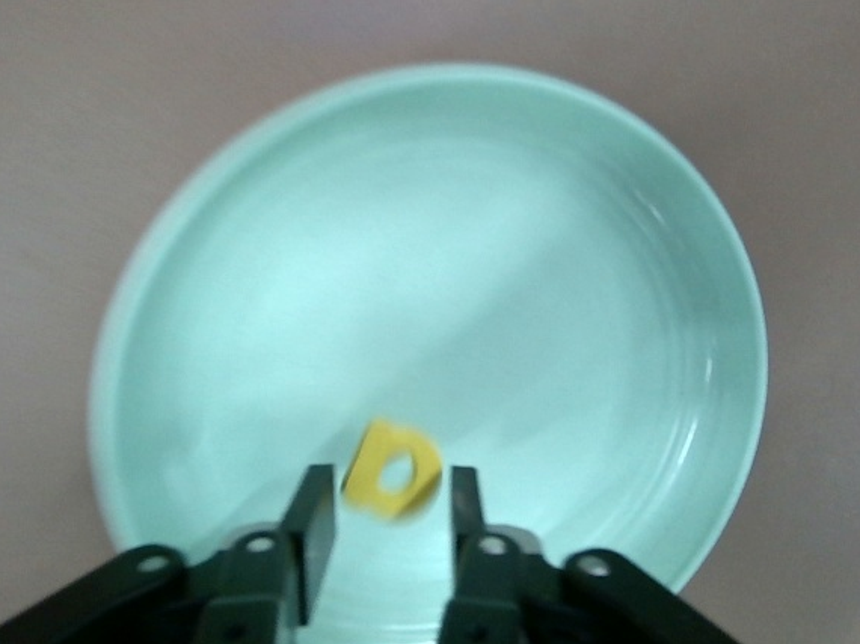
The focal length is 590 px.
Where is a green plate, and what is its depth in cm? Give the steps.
Location: (445, 260)
Opposite edges: (91, 435), (753, 278)
Size in pixels = √((753 - 91)² + (435 - 278)²) = 680 px
Physical size ≈ 20.9 cm
Distance from the camera = focal length × physical size / size in pixels = 590 × 20.9 / 680 = 18.1 cm
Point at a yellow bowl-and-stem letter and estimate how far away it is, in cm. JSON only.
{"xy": [393, 471], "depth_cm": 17.6}
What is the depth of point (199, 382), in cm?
16.9
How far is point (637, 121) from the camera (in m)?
0.177
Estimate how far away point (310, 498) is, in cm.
13.9
